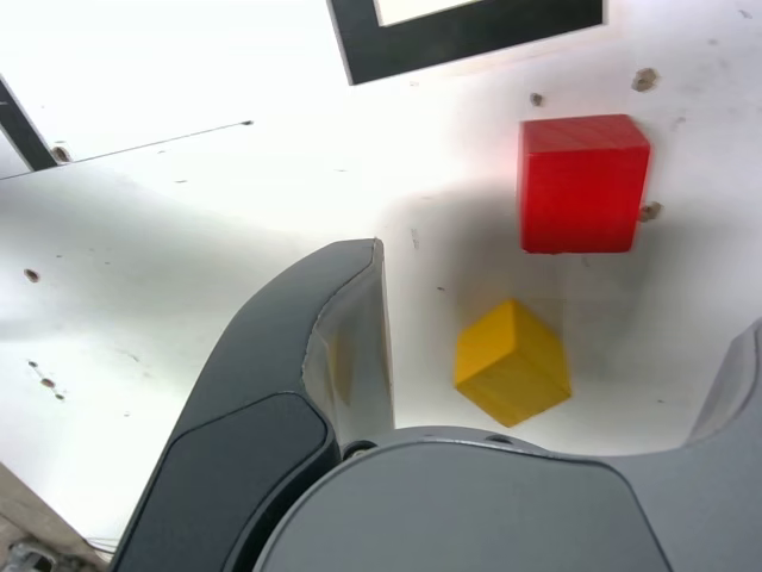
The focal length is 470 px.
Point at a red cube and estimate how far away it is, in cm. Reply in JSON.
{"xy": [584, 181], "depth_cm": 15.9}
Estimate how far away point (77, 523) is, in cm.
53.3
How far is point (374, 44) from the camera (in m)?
0.18
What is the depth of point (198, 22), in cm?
19.2
